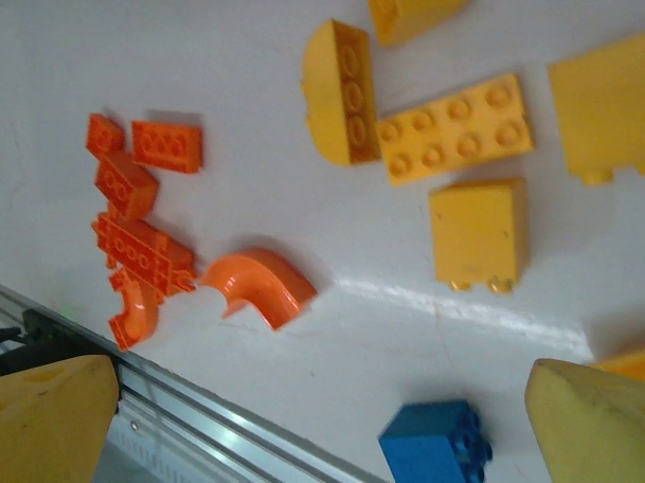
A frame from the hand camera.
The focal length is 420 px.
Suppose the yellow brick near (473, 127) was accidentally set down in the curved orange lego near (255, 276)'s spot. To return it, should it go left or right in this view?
right
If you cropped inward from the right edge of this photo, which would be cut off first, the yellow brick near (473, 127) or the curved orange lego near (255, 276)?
the yellow brick
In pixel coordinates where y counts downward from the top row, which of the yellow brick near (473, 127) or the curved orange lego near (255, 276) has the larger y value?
the curved orange lego
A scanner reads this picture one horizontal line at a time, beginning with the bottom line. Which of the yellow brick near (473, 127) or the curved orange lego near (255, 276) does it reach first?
the curved orange lego
